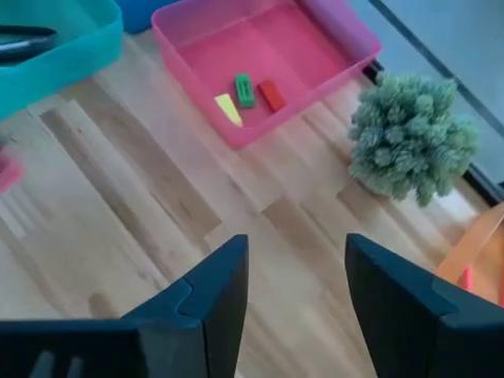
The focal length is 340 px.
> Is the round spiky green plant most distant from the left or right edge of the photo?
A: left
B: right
A
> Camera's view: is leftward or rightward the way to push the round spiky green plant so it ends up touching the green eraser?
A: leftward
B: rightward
A
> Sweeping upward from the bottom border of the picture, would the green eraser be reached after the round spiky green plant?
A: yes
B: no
A
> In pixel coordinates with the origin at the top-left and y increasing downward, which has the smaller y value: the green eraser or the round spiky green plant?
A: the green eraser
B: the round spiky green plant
A
